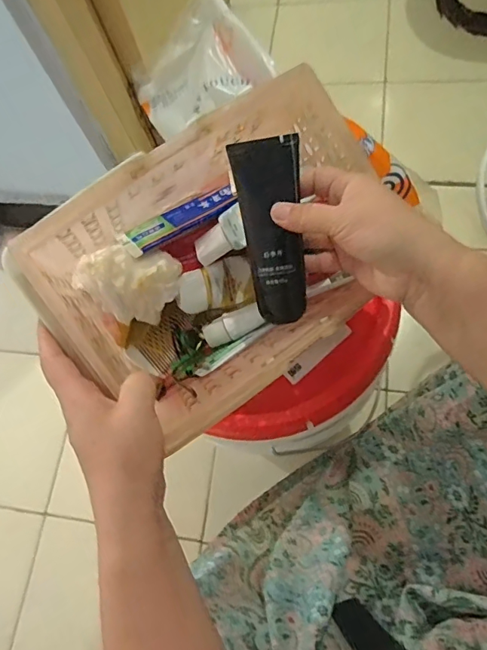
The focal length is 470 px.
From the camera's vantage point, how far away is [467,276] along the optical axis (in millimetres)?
296

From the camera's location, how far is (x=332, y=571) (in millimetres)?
440

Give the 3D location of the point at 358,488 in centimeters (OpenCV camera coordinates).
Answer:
(13.1, 18.6, 53.9)

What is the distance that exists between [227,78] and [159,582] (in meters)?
0.742

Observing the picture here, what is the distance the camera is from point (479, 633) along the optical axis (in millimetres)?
367

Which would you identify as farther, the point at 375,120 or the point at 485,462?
the point at 375,120

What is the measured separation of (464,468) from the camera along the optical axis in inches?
17.01

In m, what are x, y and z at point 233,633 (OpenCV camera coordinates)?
(-0.008, 0.237, 0.364)

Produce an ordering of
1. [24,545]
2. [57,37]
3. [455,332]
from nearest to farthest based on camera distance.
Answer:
[455,332] → [57,37] → [24,545]

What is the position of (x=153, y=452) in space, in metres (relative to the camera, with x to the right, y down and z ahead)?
(-0.058, 0.082, 0.302)

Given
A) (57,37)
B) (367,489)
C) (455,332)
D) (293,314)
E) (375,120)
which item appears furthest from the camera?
(375,120)

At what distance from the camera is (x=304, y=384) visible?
0.457 metres

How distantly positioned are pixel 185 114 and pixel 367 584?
73.8 cm

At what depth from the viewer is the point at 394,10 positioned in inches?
51.63

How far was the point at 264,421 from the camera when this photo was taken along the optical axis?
44.0 cm

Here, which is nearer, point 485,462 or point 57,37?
point 485,462

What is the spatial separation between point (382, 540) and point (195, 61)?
75.5 centimetres

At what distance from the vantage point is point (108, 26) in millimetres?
732

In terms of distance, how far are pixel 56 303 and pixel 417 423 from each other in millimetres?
343

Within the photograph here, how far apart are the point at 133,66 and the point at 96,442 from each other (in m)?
0.707

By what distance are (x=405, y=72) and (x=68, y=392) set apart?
1.298 metres

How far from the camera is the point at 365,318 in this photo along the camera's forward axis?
0.460 metres

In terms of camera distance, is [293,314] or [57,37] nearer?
[293,314]
